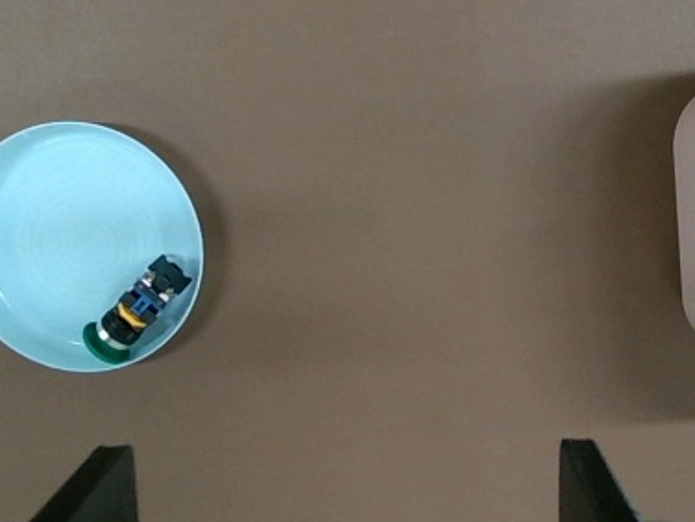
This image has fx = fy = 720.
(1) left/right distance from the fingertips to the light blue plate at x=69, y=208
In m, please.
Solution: Left 0.235 metres
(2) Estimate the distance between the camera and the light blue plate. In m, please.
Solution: Around 0.531 metres
